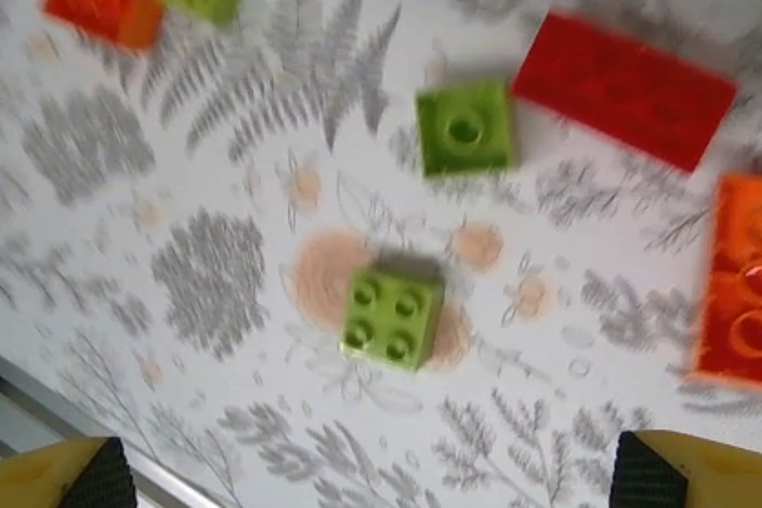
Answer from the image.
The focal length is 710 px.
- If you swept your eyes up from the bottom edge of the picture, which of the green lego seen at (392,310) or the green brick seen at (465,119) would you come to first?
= the green lego
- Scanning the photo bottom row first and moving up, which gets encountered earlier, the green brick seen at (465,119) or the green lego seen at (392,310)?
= the green lego
